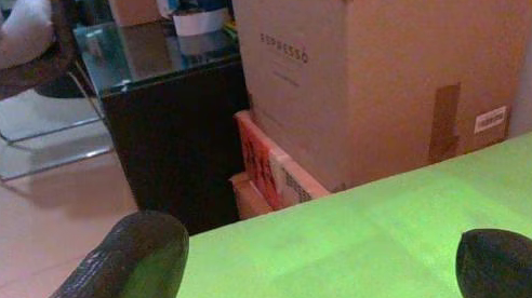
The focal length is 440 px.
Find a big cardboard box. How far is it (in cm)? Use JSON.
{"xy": [384, 38], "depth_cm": 48.9}
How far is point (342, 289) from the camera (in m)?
0.352
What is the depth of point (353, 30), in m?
0.467
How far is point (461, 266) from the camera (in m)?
0.100
